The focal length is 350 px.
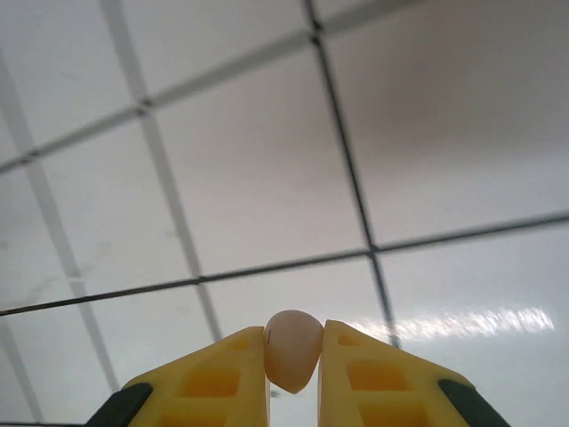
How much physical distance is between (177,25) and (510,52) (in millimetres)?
147

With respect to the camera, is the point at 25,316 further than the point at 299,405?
Yes

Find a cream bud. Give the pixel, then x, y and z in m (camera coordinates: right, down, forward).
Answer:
(293, 332), at (0.002, 0.027, 0.081)

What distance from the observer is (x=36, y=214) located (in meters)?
0.236

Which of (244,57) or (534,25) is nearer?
(534,25)

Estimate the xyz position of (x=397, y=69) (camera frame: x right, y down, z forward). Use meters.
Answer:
(0.047, -0.061, 0.143)

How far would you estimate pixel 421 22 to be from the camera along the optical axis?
0.137 metres

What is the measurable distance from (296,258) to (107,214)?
0.402 feet

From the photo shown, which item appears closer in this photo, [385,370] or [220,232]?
[385,370]

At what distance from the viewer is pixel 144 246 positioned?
0.210 m

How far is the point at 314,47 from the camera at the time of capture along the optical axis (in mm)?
153

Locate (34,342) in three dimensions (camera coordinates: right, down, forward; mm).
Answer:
(-193, 96, 269)

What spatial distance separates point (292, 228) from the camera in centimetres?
17.5

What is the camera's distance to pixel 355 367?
6.9 centimetres

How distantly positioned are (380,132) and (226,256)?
0.334 feet

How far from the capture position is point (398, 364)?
0.069 m

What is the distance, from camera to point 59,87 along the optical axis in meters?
0.205

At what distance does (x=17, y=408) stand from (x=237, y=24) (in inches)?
13.86
